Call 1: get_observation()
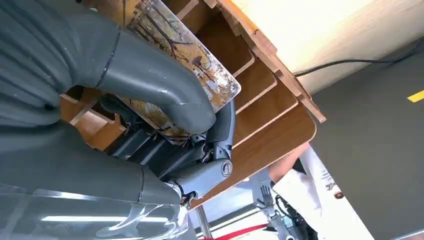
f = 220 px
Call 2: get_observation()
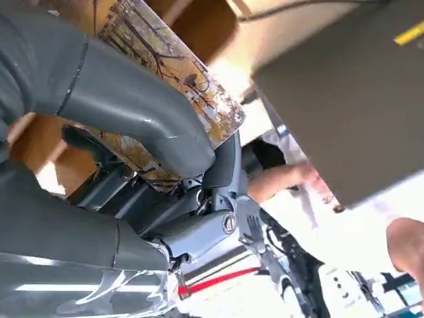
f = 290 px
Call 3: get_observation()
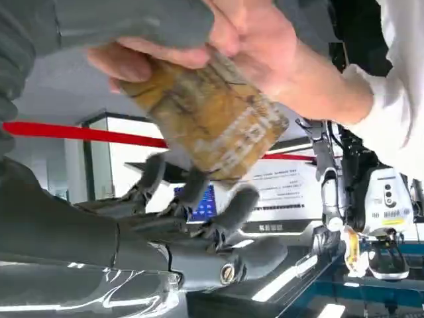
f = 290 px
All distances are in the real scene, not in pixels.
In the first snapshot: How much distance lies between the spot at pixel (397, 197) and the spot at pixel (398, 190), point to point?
1 cm.
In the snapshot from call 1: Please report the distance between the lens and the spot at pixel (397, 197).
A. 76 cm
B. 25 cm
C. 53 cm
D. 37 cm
B. 25 cm
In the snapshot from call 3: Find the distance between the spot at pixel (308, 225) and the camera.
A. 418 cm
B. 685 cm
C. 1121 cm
B. 685 cm
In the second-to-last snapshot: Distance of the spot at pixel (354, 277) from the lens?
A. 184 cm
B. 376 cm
A. 184 cm
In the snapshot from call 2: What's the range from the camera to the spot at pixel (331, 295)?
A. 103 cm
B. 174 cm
B. 174 cm
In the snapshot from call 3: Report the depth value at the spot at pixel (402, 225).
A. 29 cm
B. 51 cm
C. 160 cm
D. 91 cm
C. 160 cm
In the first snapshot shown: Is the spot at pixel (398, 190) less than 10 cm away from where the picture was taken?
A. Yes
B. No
B. No
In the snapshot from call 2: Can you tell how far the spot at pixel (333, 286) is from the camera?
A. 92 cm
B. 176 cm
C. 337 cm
B. 176 cm
